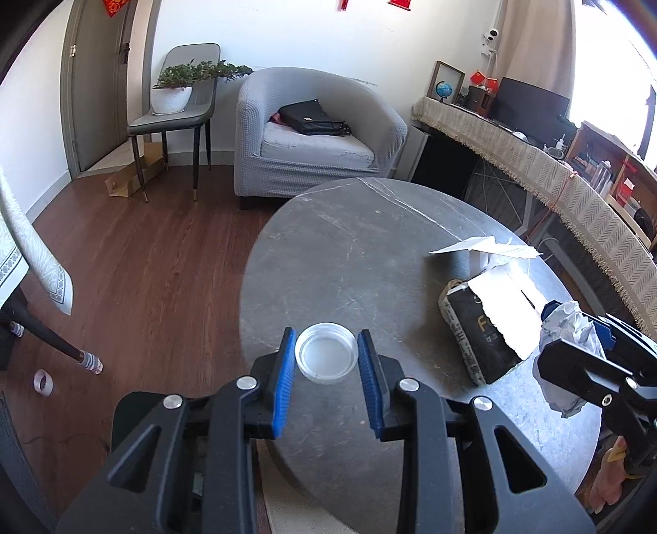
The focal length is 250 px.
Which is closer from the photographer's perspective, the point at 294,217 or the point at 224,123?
the point at 294,217

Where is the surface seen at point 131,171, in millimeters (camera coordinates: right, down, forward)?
(-1207, -627, 1122)

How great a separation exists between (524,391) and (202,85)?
62.30 inches

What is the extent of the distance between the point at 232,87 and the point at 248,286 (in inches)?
57.65

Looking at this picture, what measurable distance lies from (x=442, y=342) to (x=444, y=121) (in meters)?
1.46

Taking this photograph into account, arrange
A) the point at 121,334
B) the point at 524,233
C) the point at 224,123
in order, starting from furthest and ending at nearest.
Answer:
the point at 224,123 → the point at 524,233 → the point at 121,334

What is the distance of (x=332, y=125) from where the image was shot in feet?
3.40

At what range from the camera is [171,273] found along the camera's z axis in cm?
78.1

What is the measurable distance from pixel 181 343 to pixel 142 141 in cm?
144.9

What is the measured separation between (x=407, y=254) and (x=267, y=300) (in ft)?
0.48

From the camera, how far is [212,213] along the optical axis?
3.469 ft

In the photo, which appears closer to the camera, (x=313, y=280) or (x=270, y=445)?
(x=270, y=445)

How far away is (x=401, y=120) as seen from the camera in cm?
90.1

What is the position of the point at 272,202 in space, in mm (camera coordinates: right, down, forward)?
(-270, -348, 1203)

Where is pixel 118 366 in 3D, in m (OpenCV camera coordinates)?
(-0.600, 0.271, 0.504)

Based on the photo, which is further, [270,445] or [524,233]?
[524,233]

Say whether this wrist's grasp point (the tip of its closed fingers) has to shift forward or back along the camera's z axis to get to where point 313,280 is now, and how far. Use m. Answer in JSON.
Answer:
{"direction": "forward", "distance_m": 0.060}

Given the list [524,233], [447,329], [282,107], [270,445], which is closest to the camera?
[270,445]

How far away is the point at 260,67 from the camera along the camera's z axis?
1044 mm

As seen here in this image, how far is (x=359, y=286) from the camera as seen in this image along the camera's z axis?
196 mm

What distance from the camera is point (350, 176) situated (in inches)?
40.13

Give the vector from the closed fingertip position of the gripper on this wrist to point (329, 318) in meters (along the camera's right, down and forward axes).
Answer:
(0.002, -0.004, 0.038)

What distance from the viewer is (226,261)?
2.884 feet

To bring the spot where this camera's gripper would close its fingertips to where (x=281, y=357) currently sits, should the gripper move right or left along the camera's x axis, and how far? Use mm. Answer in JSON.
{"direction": "left", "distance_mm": 17}

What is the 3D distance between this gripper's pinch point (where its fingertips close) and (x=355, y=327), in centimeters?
4.2

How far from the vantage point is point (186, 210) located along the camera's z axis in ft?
3.41

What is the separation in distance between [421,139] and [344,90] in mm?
550
